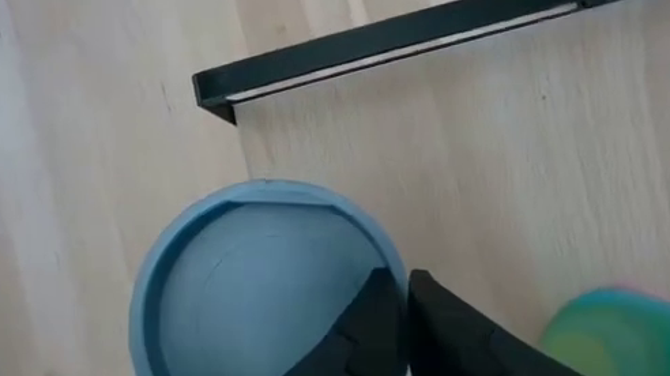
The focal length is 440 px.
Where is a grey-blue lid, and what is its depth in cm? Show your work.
Pixel: (260, 262)
Edges: (132, 358), (361, 210)
Apparent size = √((361 − 132)² + (358 − 210)²) = 273 px
Physical size ≈ 6.2 cm
Depth = focal length × physical size ÷ apparent size = 440 × 6.2 ÷ 273 = 10.0 cm
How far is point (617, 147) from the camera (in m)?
0.167
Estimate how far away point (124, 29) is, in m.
0.347
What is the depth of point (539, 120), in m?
0.170
